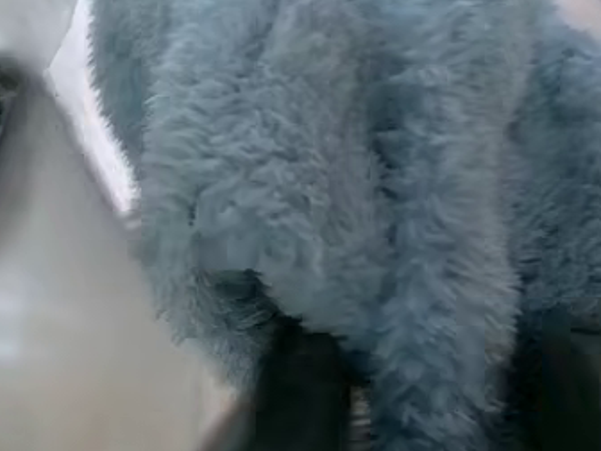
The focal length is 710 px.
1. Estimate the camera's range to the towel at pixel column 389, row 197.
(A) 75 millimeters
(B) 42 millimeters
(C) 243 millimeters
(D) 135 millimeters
A
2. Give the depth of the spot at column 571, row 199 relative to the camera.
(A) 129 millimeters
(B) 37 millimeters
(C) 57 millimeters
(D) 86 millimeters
D
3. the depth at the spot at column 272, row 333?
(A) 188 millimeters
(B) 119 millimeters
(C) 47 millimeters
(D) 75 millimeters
D
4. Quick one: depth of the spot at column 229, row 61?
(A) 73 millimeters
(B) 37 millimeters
A
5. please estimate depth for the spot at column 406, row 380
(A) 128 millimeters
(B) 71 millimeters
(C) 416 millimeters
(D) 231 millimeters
B
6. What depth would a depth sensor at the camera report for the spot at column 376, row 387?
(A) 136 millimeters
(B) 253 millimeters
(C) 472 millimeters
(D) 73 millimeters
D
